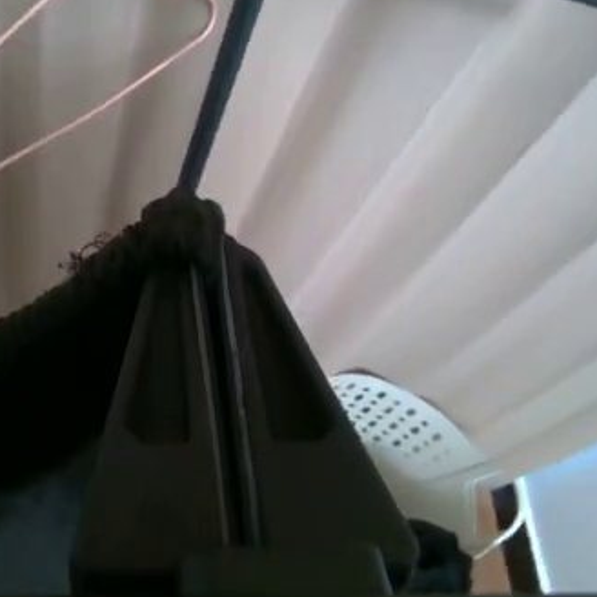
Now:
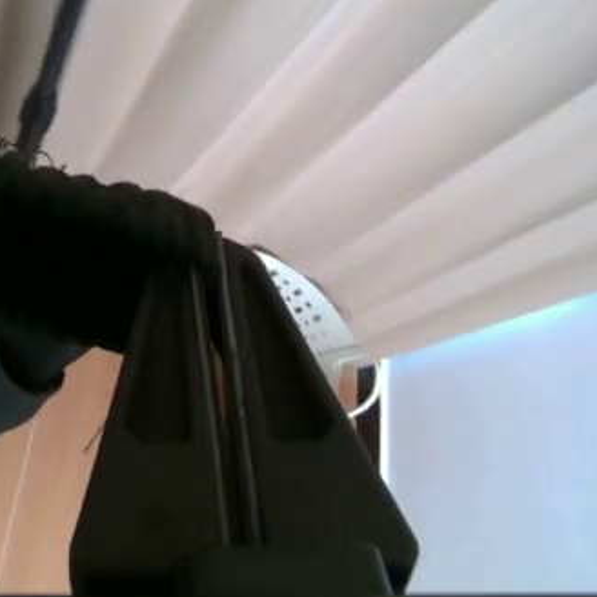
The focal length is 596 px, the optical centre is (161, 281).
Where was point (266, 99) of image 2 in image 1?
[357, 228]
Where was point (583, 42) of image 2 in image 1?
out of view
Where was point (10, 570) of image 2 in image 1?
out of view
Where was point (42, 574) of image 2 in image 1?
out of view
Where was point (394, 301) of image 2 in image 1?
[517, 411]
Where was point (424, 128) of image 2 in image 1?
[518, 235]
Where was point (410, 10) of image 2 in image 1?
[484, 135]
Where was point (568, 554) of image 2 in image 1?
out of view
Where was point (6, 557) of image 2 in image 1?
out of view
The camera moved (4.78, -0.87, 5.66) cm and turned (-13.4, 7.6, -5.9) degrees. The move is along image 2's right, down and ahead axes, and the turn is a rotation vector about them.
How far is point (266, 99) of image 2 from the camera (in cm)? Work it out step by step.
Match in image 1: (357, 228)
Lens distortion: small
Without the rotation = (357, 228) rotated by (13.4, -7.6, 5.9) degrees = (291, 104)
Disparity in x = 291 − 266 = 25 px
Pixels from centre = 291 − 161 = 130 px
Depth = (focal length × move right − pixels from centre × move ahead) ÷ disparity = (596 × 4.78 − 130 × 5.66) ÷ 25 = (2848.88 − 735.8) ÷ 25 = 2113.08 ÷ 25 = 84.5 cm
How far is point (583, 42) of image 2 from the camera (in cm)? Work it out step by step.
Match in image 1: out of view, so can't triangulate
Depth ≈ 64.6 cm
